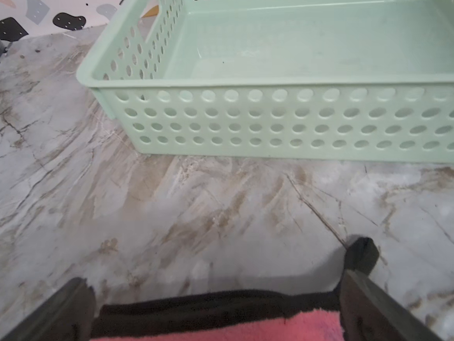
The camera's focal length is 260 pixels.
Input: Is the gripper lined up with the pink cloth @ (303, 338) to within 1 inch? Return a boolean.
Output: False
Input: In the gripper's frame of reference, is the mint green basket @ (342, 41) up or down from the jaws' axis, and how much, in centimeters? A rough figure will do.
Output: Up 4 centimeters
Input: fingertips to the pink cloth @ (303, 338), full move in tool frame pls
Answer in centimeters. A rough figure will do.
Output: Right 4 centimeters / down 5 centimeters / forward 1 centimeter
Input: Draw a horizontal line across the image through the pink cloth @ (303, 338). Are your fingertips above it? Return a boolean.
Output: True
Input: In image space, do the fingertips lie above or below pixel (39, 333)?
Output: Above
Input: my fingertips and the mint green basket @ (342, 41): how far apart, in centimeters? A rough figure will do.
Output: About 28 centimeters
